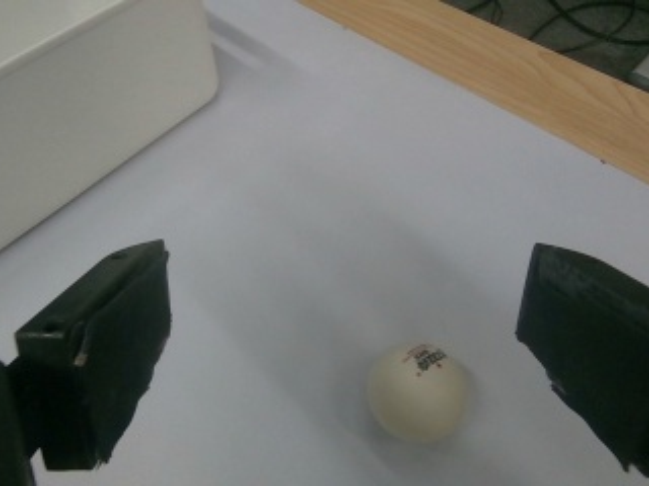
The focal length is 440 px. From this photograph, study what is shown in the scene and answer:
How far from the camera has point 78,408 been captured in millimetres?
64

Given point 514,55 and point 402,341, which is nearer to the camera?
point 402,341

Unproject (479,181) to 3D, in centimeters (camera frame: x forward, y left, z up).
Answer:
(26.3, -9.0, 3.6)

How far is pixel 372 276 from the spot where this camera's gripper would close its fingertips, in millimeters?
124

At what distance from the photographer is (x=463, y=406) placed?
0.174 meters

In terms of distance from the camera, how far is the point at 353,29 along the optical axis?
0.366 meters

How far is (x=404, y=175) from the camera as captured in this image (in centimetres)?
26.6

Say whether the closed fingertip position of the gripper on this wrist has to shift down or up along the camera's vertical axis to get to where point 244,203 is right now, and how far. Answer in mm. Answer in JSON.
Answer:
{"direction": "up", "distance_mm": 30}

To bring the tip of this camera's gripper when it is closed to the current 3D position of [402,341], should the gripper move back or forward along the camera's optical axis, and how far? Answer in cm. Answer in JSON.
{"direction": "forward", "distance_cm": 10.5}

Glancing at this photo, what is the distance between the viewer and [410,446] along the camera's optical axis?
0.639 feet

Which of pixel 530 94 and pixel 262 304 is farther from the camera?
pixel 530 94

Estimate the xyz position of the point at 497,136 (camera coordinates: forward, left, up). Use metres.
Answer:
(0.279, -0.107, 0.066)

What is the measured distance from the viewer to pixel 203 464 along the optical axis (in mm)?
192

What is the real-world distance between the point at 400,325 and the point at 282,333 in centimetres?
5.9

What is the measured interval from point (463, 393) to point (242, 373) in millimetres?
100

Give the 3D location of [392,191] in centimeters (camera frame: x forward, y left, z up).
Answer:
(26.1, -3.9, 3.0)

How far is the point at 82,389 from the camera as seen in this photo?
0.064m

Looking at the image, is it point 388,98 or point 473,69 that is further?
point 473,69

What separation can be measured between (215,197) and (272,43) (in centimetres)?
14.2

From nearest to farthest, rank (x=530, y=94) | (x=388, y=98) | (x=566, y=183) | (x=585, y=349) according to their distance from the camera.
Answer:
1. (x=585, y=349)
2. (x=566, y=183)
3. (x=388, y=98)
4. (x=530, y=94)

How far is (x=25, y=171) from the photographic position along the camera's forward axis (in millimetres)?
220

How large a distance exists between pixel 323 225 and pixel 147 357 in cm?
17.4

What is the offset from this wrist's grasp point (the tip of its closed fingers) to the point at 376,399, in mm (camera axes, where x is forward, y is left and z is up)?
(68, -19, -58)

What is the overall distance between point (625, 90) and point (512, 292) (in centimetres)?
20.0

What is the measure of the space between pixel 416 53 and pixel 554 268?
1.005 ft

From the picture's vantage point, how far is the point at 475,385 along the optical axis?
207mm

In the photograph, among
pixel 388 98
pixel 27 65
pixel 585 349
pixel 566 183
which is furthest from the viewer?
pixel 388 98
